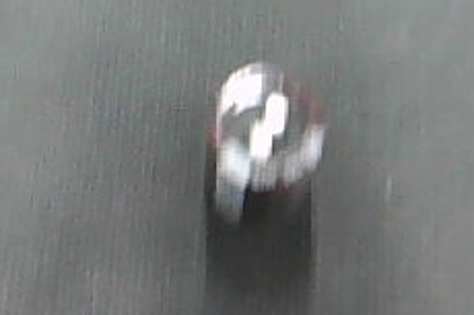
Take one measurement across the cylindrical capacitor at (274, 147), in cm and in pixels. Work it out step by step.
Physical span ≈ 2.9 cm
Opposite edges: (211, 137), (320, 155)
Span in pixels = √((320 − 211)² + (155 − 137)²) = 110 px
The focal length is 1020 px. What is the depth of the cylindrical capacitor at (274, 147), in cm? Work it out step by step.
Depth = focal length × physical span ÷ span in pixels = 1020 × 2.9 ÷ 110 = 26.9 cm
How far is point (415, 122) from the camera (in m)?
0.305
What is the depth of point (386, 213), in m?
0.296
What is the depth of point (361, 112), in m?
0.306
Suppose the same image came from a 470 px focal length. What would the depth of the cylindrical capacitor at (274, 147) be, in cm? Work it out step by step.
Depth = focal length × physical span ÷ span in pixels = 470 × 2.9 ÷ 110 = 12.4 cm
